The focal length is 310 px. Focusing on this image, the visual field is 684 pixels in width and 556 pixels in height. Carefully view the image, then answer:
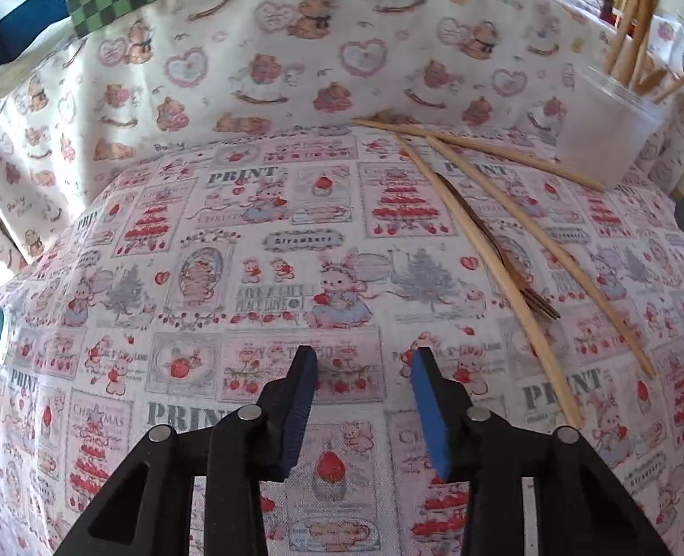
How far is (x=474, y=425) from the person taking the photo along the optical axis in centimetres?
7.0

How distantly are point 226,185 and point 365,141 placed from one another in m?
0.11

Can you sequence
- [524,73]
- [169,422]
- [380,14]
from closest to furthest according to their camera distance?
[169,422], [380,14], [524,73]

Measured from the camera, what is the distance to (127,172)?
22.9 centimetres

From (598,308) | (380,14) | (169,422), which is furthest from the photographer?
(380,14)

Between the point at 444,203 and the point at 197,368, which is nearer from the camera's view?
the point at 197,368

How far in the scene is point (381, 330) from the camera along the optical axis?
13.9 centimetres

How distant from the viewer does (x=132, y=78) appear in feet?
0.53

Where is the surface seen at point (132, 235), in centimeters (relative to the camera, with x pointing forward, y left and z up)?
(18.2, 15.0, 2.9)

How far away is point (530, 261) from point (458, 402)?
0.12 meters

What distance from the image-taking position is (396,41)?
0.18 metres

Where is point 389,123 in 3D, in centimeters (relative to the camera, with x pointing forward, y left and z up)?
(23.8, -3.9, 13.2)

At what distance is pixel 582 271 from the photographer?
0.15m

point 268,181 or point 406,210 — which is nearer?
point 406,210

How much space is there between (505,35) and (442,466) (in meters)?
0.28

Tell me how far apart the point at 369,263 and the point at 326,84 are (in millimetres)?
148

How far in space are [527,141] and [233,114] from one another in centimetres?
26.6

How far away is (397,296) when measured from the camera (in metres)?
0.15

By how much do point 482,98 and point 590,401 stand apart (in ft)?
0.82

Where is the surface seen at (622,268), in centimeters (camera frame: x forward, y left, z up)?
(15.2, -19.9, 0.6)

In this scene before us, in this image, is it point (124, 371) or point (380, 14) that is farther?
point (380, 14)

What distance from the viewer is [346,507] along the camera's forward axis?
9.6 cm

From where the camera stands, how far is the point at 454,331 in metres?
0.14
